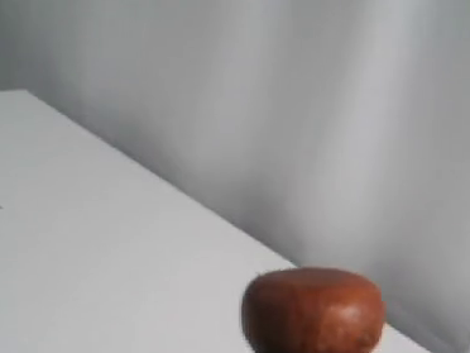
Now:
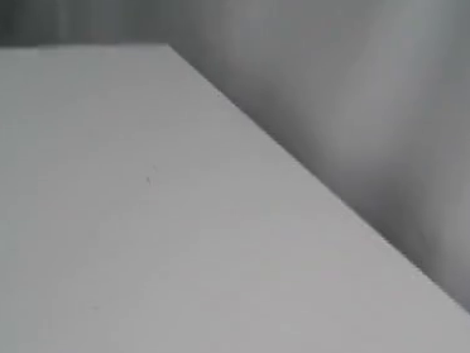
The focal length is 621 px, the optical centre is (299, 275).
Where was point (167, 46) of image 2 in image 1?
[24, 90]
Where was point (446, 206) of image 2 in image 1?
[303, 198]
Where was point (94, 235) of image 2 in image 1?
out of view
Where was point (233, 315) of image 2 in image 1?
[100, 321]
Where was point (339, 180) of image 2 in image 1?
[205, 191]
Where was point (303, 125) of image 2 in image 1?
[163, 145]
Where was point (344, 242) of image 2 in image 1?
[211, 244]
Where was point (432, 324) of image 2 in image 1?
hidden
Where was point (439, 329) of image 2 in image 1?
hidden
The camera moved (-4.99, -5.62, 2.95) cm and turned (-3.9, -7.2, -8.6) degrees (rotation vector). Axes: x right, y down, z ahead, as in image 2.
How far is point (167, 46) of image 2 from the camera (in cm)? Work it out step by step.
Match in image 1: (24, 90)
Lens distortion: small
Without the rotation = (24, 90) rotated by (3.9, 7.2, 8.6) degrees = (140, 19)
Parallax in x = 140 - 167 = -27 px
Pixels from centre = 140 - 299 = -159 px
Depth = (focal length * move right - pixels from centre * move ahead) / parallax = (621 * (-4.99) - (-159) * 2.95) / (-27) = (-3098.79 - (-469.05)) / (-27) = -2629.74 / (-27) = 97.4 cm
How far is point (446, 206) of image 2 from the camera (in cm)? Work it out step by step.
Match in image 1: (303, 198)
Lens distortion: small
Without the rotation = (303, 198) rotated by (3.9, 7.2, 8.6) degrees = (397, 161)
Parallax in x = 397 - 446 = -49 px
Pixels from centre = 397 - 299 = 98 px
Depth = (focal length * move right - pixels from centre * move ahead) / parallax = (621 * (-4.99) - 98 * 2.95) / (-49) = (-3098.79 - 289.1) / (-49) = -3387.89 / (-49) = 69.1 cm
